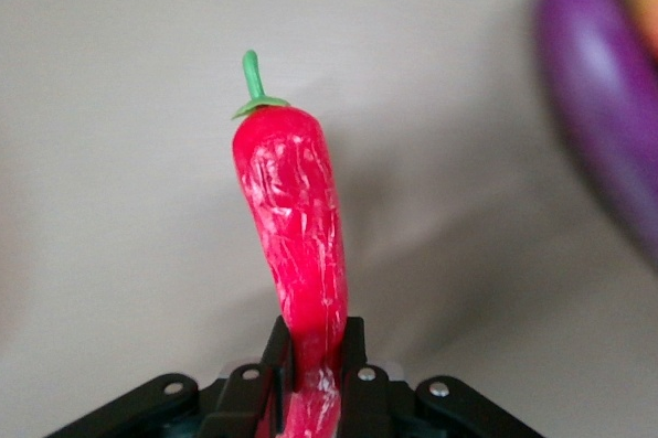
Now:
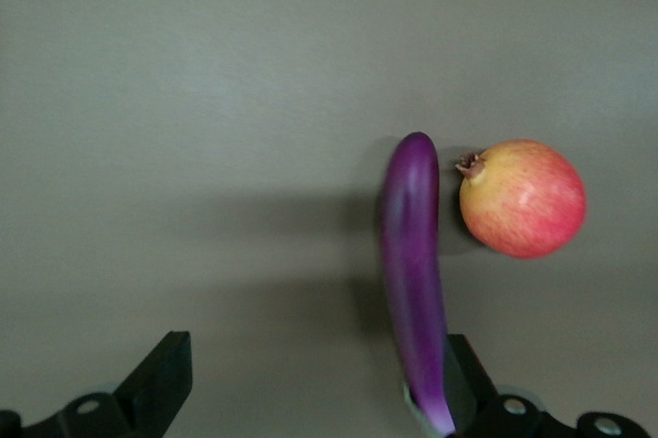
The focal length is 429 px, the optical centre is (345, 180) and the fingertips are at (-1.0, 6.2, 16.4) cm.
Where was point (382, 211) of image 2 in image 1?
[556, 96]
